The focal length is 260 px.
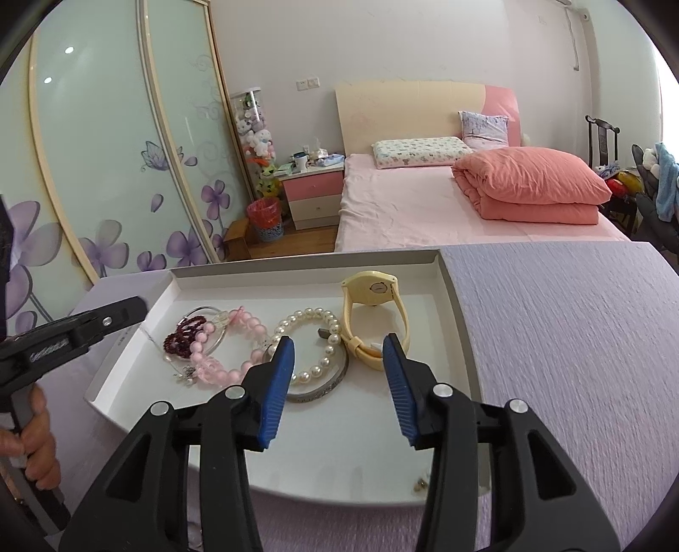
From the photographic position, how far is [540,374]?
0.476ft

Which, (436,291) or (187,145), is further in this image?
(187,145)

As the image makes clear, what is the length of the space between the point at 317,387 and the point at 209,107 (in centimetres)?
207.3

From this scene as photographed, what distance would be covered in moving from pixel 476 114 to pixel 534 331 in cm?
197.4

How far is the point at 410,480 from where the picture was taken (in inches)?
4.50

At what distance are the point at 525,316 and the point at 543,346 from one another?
3.7 centimetres

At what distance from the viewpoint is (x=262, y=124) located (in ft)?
5.50

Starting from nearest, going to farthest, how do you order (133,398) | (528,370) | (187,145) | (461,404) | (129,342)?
(461,404), (528,370), (133,398), (129,342), (187,145)

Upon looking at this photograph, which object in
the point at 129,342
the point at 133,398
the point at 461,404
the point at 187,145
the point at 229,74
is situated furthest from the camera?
the point at 229,74

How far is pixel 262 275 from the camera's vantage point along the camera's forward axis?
277 mm

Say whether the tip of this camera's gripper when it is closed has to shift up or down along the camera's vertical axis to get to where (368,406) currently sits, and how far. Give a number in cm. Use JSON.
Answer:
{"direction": "down", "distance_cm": 5.2}

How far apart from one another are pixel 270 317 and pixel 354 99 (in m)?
1.93

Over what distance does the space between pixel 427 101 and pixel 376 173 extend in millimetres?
823

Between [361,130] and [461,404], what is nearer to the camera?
[461,404]

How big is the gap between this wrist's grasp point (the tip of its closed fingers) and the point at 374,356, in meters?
0.05

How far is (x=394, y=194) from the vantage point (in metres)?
1.20

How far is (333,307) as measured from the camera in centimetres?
24.0

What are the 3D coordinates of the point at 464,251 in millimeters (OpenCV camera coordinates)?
(146, -28, 280)

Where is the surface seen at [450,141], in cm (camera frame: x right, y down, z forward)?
(78.9, -94.6, 155.1)

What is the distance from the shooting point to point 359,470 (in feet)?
0.41

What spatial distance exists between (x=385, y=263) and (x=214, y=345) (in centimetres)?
18.2

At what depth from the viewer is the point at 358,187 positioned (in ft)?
4.40

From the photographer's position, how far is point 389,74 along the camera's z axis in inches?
59.47

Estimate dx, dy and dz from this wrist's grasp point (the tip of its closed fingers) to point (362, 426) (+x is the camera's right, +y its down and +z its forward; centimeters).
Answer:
(1.4, 6.1, 2.1)

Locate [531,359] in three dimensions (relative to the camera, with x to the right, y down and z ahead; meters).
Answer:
(0.152, 0.066, 0.158)

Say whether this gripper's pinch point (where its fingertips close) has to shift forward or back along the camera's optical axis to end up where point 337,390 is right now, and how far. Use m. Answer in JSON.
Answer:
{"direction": "forward", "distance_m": 0.045}

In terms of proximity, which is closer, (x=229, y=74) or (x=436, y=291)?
(x=436, y=291)
